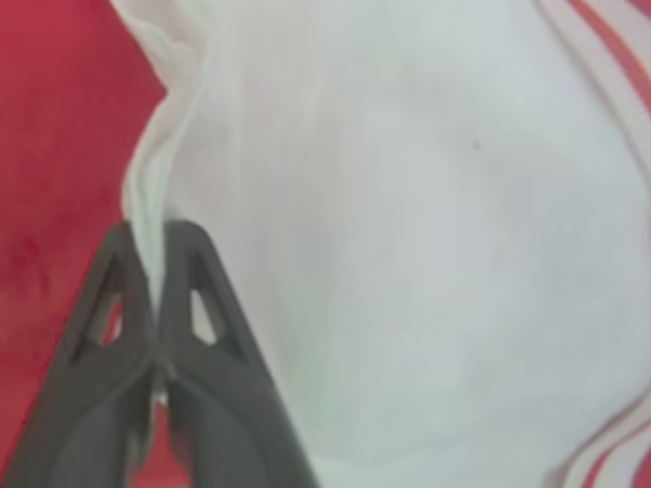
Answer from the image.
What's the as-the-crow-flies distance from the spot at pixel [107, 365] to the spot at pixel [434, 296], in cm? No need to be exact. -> I'd say 6 centimeters.
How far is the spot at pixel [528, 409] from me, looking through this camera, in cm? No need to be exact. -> Approximately 13 centimeters.
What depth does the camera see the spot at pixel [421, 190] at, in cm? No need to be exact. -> 12 centimeters, roughly.
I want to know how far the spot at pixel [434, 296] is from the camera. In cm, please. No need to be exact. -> It's roughly 12 centimeters from the lens.
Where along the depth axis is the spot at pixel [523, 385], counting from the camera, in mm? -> The spot at pixel [523, 385] sits about 131 millimeters away.
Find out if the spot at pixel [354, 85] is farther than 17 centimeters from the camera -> no
